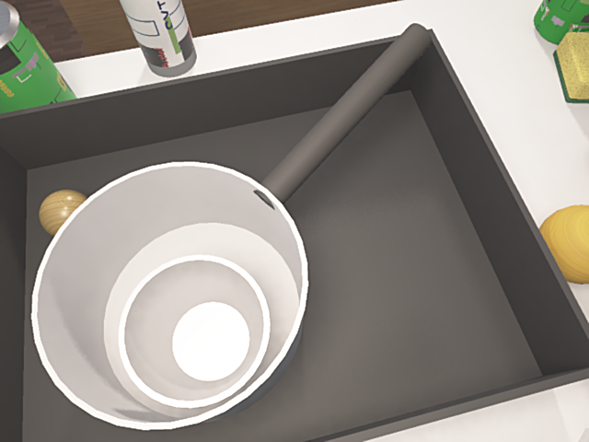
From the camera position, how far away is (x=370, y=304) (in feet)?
1.166

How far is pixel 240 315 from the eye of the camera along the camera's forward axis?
33.6cm

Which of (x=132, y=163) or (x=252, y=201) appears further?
(x=132, y=163)

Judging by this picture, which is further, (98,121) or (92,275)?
(98,121)

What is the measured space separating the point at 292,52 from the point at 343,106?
207 millimetres

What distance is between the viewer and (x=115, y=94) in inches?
14.19

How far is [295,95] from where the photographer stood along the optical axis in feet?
1.356

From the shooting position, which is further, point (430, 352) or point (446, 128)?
point (446, 128)

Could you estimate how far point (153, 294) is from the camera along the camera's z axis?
284mm

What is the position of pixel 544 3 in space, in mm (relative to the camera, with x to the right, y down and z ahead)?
(267, -233, 461)

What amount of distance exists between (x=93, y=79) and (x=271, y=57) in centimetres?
19.4

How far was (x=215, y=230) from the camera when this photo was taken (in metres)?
0.381

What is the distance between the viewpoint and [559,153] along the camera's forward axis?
0.417 meters

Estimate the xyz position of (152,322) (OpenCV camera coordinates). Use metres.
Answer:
(-0.097, 0.069, 0.294)

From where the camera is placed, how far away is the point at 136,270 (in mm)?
367

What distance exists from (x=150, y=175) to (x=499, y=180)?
0.849ft

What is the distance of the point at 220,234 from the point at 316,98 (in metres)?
0.164
